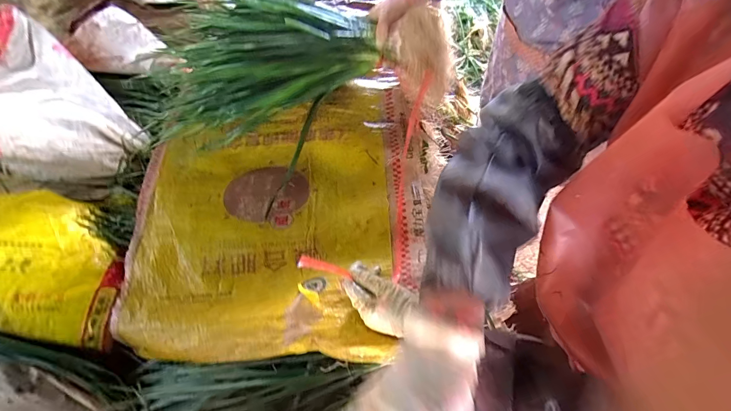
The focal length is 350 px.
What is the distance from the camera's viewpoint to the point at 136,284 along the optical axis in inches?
23.26

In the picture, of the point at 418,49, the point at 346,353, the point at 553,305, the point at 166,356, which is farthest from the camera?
the point at 418,49

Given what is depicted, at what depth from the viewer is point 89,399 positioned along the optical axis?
521 mm

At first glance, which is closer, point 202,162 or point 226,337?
point 226,337

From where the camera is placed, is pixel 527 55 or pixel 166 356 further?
pixel 527 55

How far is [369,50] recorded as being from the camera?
71.2 cm

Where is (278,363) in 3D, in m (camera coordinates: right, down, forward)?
(-0.116, 0.211, 0.471)

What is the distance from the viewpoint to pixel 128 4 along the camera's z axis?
2.907 ft

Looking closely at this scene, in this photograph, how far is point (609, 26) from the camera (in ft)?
0.85

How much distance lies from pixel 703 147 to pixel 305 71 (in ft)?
2.00

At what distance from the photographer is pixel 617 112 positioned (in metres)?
0.28

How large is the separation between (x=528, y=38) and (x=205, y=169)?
2.089 feet

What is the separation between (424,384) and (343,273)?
21.7 cm

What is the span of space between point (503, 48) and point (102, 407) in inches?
35.94

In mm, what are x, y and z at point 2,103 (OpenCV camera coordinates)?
(-669, -188, 649)

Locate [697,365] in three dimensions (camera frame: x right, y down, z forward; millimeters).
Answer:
(172, 83, 182)

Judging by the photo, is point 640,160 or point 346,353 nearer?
point 640,160

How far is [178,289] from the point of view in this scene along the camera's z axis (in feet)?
1.89

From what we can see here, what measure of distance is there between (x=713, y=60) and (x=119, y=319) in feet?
2.47

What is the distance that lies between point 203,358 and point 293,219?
0.25m

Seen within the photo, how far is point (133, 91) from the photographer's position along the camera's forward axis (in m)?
0.79

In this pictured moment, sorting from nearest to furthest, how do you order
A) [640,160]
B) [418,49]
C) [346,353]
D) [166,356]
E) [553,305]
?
[640,160] < [553,305] < [346,353] < [166,356] < [418,49]

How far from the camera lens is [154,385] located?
534 millimetres
